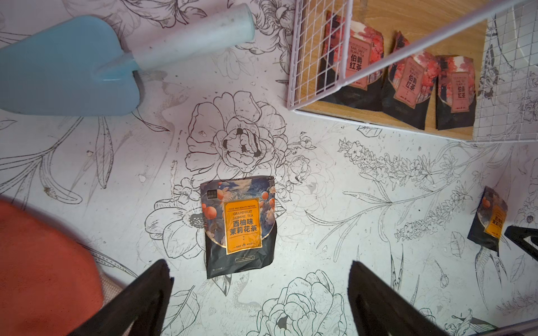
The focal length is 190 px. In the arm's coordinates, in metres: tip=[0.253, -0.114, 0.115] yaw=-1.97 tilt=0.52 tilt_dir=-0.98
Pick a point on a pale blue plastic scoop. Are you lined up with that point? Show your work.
Pale blue plastic scoop: pixel (67, 69)
Where the gripper would land: (230, 215)
Gap right in the image: about -0.126 m
Gap up in the image: about 0.119 m
Image right, in the arm's axes = (cos(yaw), sin(yaw)) = (cos(-1.97), sin(-1.97)) = (-0.389, -0.921)
Image up, in the arm's axes = (-sin(yaw), cos(yaw)) = (0.921, -0.389)
Move = gap right * image right + gap up * image up = -0.126 * (-0.389, -0.921) + 0.119 * (0.921, -0.389) = (0.159, 0.070) m
Target = tip + move = (0.253, -0.114) + (0.159, 0.070) = (0.412, -0.044) m
Distance to move = sqrt(0.159^2 + 0.070^2) = 0.174 m
Lined up (within 0.02 m)? 0.174 >= 0.02, so no
